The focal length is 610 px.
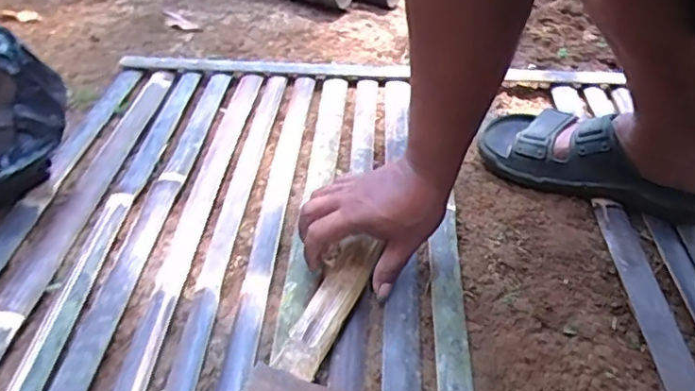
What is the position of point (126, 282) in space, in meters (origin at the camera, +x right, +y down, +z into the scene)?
(-0.202, 0.080, 0.585)

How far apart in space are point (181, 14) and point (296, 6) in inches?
7.92

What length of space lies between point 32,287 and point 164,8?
0.643 m

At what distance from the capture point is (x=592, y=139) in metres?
0.656

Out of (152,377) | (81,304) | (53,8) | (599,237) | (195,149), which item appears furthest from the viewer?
(53,8)

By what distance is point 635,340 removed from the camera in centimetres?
54.6

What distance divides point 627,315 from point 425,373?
214 millimetres

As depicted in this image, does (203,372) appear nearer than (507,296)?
Yes

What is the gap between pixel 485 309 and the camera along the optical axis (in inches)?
22.64

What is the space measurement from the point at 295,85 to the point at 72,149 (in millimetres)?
299

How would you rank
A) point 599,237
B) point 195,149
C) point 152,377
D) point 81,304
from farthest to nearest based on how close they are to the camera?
point 195,149 → point 599,237 → point 81,304 → point 152,377

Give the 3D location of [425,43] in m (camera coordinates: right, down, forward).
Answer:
(0.063, -0.122, 0.481)

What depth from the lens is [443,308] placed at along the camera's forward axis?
0.556m

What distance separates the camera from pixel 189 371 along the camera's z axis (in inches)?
20.23

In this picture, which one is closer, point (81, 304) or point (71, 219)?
point (81, 304)

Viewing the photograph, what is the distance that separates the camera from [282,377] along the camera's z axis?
0.487 meters

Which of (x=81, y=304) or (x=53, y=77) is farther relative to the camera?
(x=53, y=77)

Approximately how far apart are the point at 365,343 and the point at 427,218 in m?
0.123

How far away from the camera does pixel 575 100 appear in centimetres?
85.5

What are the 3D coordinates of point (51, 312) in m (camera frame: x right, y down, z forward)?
(-0.255, 0.101, 0.559)

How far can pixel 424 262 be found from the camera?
0.613 m

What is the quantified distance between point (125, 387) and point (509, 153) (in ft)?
1.534

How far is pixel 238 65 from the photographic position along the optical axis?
3.051 feet
